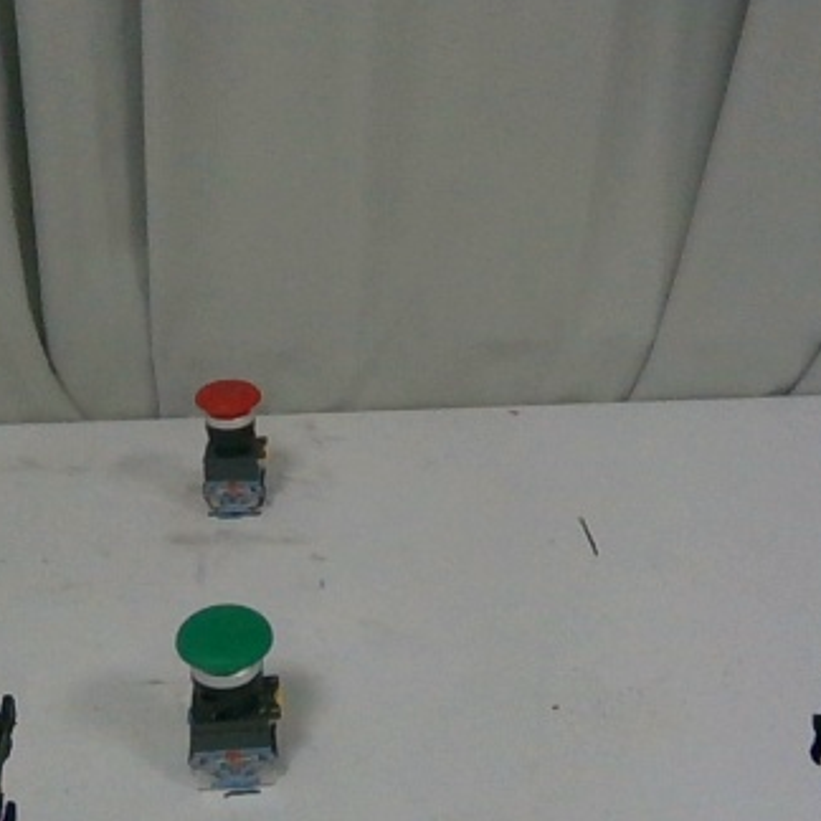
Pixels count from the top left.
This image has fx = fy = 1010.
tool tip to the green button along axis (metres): 0.234
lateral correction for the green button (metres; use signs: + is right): -0.037
